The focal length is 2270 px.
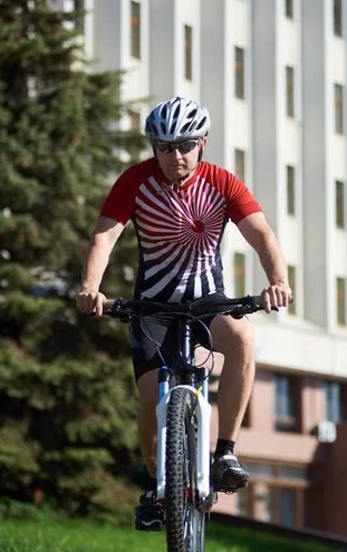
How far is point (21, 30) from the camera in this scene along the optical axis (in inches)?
1478

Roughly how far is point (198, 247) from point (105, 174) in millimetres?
26230

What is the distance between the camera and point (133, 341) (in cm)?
1067

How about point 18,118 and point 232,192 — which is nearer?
point 232,192

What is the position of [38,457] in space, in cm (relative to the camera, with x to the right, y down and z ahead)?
(-202, 272, 3404)

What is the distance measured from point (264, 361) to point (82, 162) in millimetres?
26075

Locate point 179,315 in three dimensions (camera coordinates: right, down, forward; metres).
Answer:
(0.03, 0.18, 10.22)

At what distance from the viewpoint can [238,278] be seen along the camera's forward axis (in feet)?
203

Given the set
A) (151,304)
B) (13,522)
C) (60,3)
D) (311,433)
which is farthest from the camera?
(311,433)

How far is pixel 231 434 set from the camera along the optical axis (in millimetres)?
10631

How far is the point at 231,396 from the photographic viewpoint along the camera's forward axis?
1054 centimetres

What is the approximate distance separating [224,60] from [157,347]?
52.4m

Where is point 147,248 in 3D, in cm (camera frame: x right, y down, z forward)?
(-12, -13, 1067)

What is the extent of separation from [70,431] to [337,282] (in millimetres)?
34756

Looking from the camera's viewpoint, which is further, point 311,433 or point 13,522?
point 311,433

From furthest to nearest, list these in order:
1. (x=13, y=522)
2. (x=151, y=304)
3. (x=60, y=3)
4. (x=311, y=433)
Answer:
(x=311, y=433) > (x=60, y=3) > (x=13, y=522) > (x=151, y=304)

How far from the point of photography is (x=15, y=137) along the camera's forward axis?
3509cm

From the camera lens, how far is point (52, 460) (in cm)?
3401

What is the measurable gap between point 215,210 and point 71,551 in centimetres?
767

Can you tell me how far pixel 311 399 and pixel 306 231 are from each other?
515 centimetres

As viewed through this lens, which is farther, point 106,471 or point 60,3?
point 60,3

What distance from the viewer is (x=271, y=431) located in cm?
6281

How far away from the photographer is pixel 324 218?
6659cm
